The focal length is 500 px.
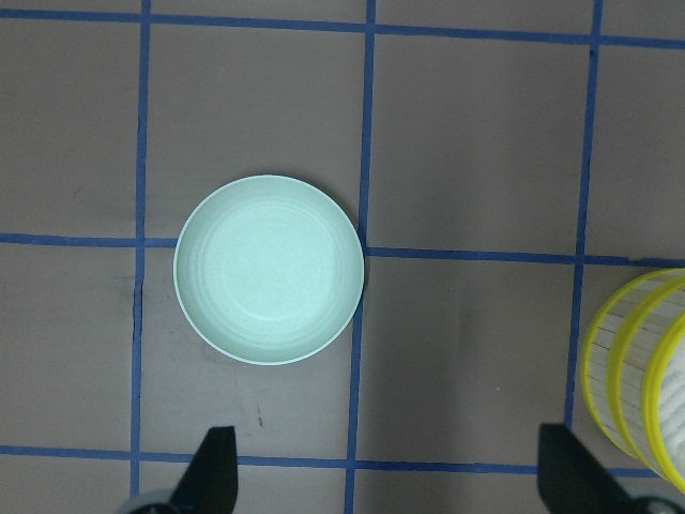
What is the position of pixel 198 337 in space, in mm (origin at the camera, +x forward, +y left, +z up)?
(550, 165, -91)

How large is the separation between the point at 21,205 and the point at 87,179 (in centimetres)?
7.8

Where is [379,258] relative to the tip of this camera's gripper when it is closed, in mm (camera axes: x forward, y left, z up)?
(388, -24, 56)

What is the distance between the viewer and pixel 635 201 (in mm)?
549

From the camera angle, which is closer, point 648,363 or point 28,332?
point 648,363

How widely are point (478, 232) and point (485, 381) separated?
167 millimetres

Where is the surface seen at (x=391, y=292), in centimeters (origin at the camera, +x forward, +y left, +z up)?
(55.0, -4.9, -4.1)

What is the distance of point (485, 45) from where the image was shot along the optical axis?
540mm

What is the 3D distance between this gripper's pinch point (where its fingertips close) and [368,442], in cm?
42.6

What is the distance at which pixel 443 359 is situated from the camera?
1.819 ft

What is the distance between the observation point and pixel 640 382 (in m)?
0.45

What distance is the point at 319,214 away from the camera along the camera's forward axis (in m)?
0.54

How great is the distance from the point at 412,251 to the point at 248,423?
0.873 feet

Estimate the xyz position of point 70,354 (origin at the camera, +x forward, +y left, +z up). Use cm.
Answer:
(54.9, 30.8, -11.0)

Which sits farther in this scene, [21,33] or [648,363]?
[21,33]

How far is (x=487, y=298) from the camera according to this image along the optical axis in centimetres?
55.2

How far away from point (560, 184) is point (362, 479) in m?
0.40

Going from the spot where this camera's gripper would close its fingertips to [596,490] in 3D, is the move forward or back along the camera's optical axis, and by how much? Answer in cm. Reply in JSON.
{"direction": "back", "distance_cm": 4.7}

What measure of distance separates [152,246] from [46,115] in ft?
0.60

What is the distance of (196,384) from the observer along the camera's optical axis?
552mm

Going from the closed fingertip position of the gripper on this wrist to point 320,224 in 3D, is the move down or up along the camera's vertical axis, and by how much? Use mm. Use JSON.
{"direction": "up", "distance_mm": 93}

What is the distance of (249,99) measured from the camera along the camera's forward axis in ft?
1.77

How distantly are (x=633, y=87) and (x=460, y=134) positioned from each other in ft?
0.65

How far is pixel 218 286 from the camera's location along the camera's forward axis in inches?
21.35
